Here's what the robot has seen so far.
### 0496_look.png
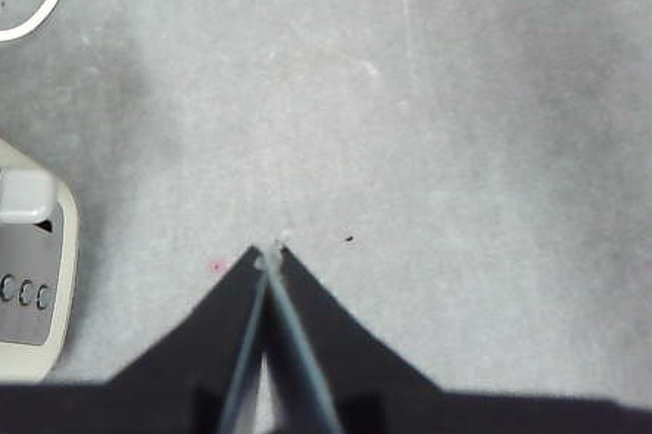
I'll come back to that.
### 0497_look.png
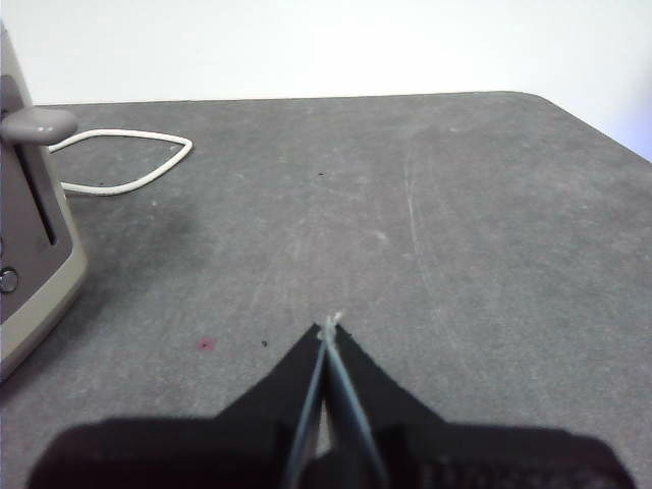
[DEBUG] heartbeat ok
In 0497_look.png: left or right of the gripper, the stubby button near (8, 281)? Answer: That's left.
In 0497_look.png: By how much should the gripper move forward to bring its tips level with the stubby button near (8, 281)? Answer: About 10.1 centimetres along the axis.
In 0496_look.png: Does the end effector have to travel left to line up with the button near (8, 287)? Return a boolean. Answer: true
